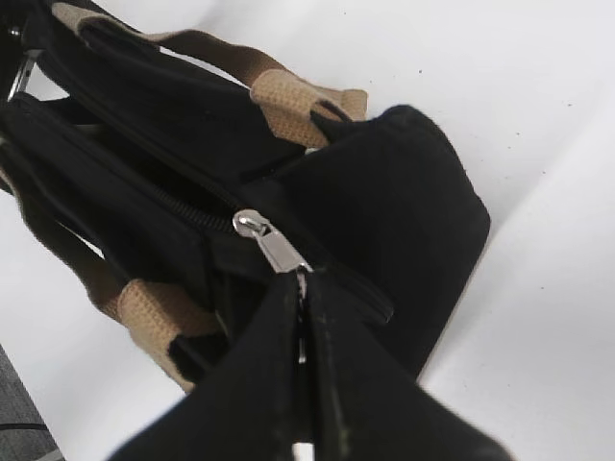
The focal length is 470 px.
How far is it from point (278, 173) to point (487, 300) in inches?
7.10

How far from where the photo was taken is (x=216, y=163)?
162 mm

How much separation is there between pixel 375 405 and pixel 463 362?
23.6 centimetres

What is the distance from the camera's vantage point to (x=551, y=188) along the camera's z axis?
28.1 centimetres

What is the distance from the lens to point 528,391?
0.866ft

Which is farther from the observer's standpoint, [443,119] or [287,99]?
[443,119]

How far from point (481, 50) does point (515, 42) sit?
0.02 metres

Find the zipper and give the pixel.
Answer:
[274, 249]

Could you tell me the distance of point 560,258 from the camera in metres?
0.27

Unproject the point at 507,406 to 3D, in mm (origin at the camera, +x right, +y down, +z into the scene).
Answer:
(111, 108, 266)

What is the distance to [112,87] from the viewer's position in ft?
0.65

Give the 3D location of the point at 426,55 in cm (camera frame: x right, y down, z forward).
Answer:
(8.1, -10.9, 32.8)

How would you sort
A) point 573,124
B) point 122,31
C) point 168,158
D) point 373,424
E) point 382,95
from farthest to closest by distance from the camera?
point 382,95 > point 573,124 > point 122,31 > point 168,158 > point 373,424

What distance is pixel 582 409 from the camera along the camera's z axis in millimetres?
253

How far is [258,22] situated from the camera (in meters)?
0.40

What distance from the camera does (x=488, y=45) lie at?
31.2cm

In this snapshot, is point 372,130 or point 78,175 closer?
point 372,130

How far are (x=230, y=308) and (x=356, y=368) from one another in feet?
0.28
